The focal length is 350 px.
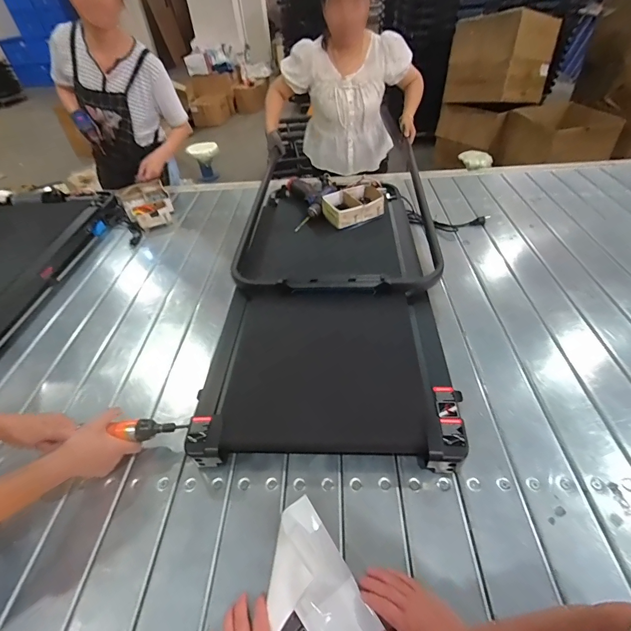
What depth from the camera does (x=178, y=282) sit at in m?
1.113

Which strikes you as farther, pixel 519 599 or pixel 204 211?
pixel 204 211

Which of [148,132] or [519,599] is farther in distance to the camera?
[148,132]

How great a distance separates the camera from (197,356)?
912mm

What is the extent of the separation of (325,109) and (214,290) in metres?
0.948

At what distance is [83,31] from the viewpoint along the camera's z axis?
1282 millimetres

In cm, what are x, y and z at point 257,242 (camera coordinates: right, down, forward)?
(-18.2, -23.0, 110.4)

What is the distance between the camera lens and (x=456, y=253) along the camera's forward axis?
1.170 m

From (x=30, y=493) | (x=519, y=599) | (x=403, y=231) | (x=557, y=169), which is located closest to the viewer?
(x=519, y=599)

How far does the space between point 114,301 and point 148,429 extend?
0.598 meters

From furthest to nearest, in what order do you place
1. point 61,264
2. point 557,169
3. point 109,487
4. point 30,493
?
point 557,169
point 61,264
point 109,487
point 30,493

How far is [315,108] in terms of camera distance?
1.508m

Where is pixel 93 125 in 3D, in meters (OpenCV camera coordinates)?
(-0.876, -0.749, 1.387)

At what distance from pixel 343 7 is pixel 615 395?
4.663ft

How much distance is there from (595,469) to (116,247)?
4.999 feet

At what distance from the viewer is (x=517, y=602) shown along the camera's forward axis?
48.6 cm

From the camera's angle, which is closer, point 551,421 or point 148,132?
point 551,421

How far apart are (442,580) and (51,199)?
6.145 ft

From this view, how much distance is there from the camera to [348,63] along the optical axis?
137.3cm

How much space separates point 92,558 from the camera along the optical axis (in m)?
0.574

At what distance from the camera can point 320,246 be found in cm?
110.8

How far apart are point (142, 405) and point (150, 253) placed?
0.688 metres

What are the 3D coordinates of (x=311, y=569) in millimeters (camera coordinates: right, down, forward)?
(-5, 345, 477)
